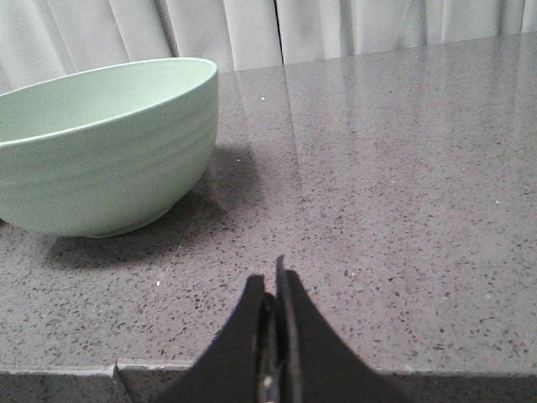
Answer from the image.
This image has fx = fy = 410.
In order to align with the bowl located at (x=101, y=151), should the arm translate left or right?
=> left
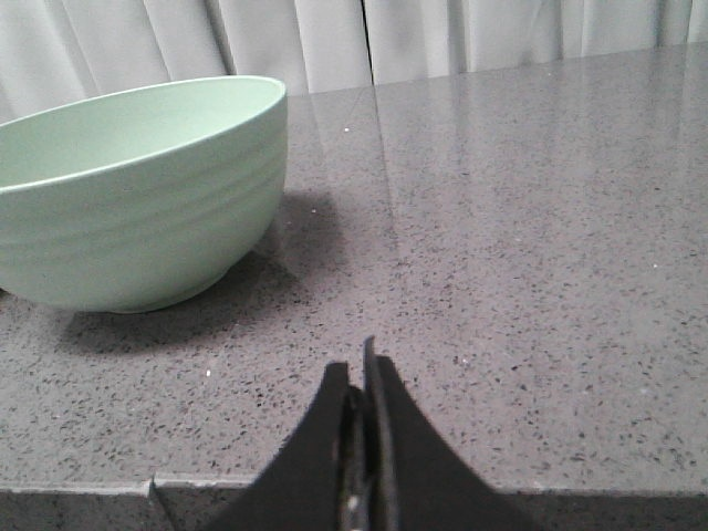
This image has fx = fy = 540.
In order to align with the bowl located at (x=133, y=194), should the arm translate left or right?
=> left
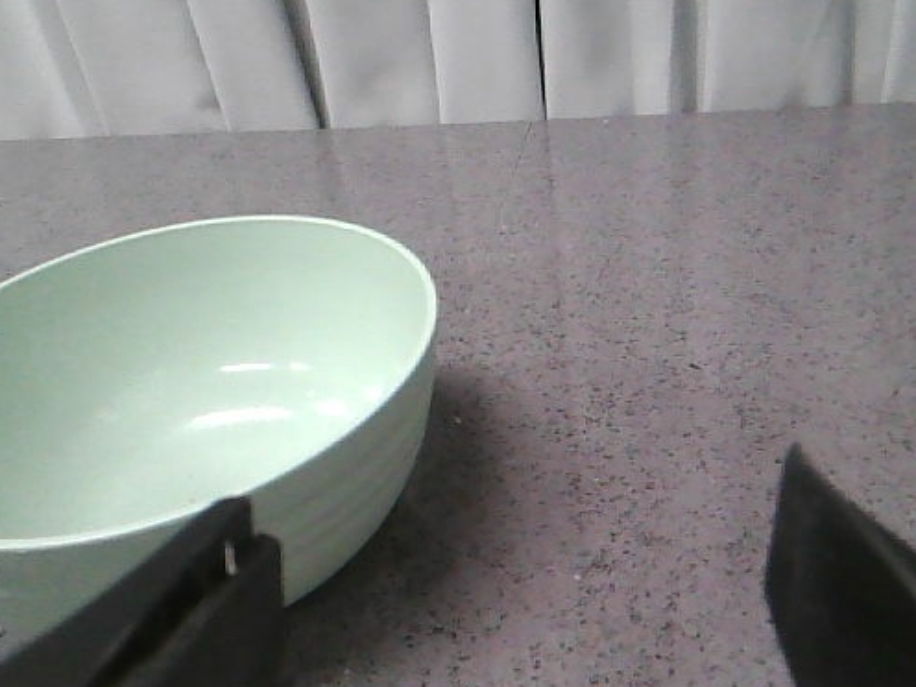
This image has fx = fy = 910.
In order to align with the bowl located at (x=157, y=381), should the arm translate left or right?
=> left
